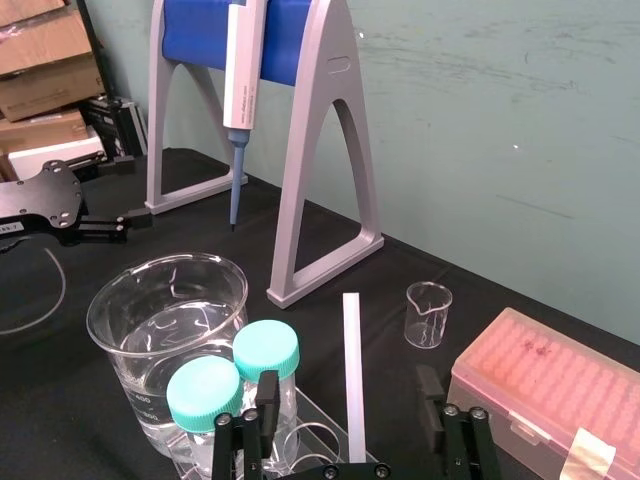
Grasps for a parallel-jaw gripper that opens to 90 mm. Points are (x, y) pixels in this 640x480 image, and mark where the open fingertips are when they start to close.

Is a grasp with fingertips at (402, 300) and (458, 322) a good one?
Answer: Yes

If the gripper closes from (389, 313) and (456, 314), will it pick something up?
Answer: Yes

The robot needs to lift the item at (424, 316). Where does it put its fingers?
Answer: [[391, 313], [458, 328]]

